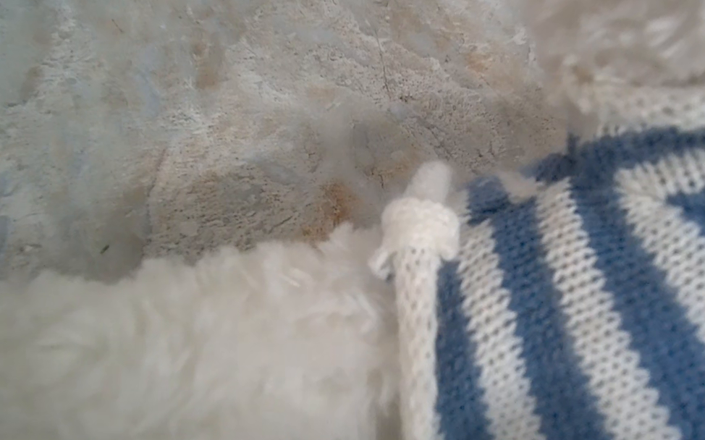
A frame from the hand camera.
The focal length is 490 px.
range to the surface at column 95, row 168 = 0.160 metres
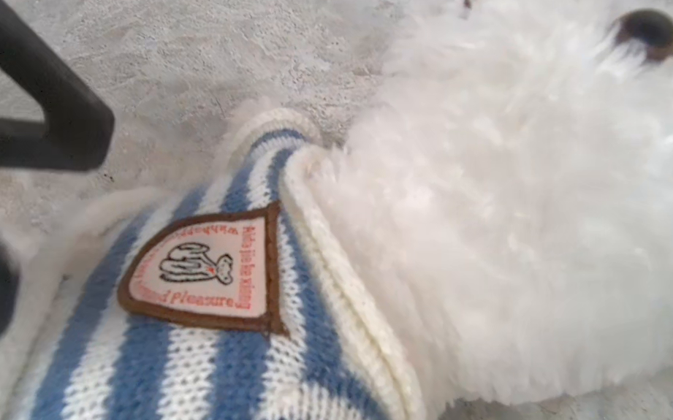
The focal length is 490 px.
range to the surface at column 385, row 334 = 0.107 metres
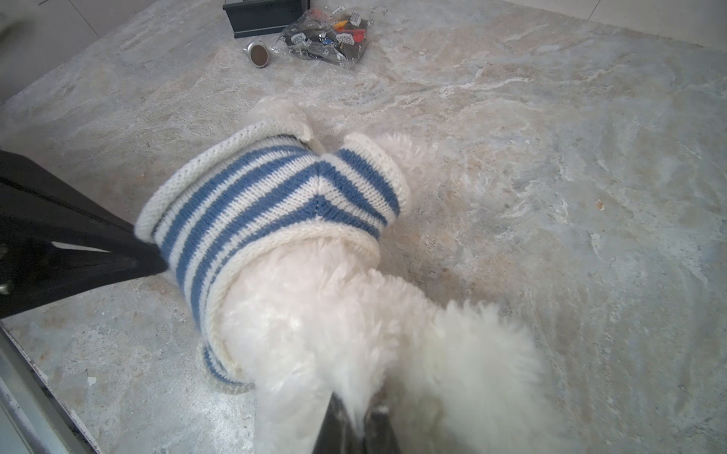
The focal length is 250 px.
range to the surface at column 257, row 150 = 0.133 metres
